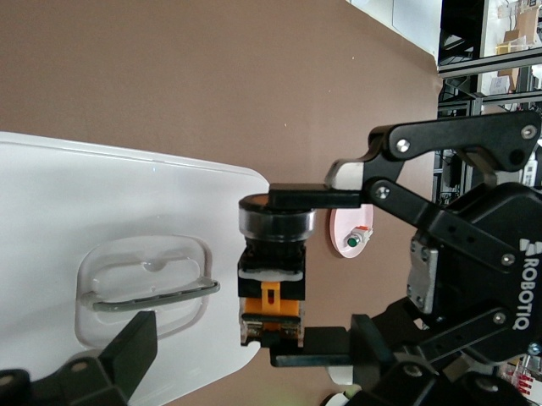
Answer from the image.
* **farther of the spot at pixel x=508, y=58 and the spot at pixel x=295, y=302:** The spot at pixel x=508, y=58.
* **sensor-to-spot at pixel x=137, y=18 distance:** 0.405 meters.
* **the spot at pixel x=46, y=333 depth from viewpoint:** 0.234 meters.
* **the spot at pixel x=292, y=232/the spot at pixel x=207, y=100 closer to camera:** The spot at pixel x=292, y=232.
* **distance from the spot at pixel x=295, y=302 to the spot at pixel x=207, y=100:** 0.408 meters.
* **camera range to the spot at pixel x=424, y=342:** 0.162 meters.
